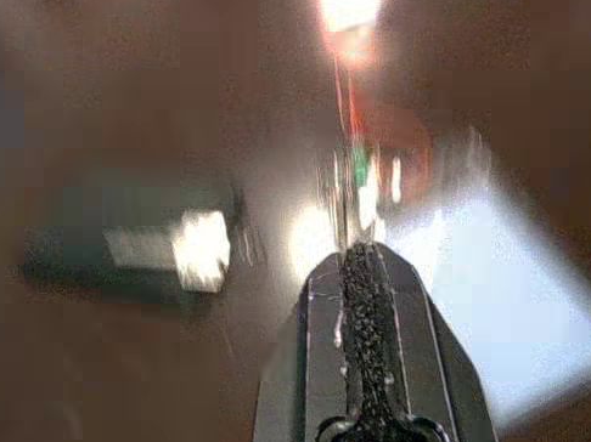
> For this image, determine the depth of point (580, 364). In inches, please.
Roughly 6.3 inches
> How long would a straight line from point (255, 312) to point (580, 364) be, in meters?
Roughly 0.115 meters
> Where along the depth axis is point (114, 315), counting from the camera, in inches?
Roughly 8.2 inches
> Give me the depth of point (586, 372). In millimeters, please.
Roughly 159 millimeters
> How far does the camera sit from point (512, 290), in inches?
Roughly 7.1 inches
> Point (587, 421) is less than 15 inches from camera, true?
Yes
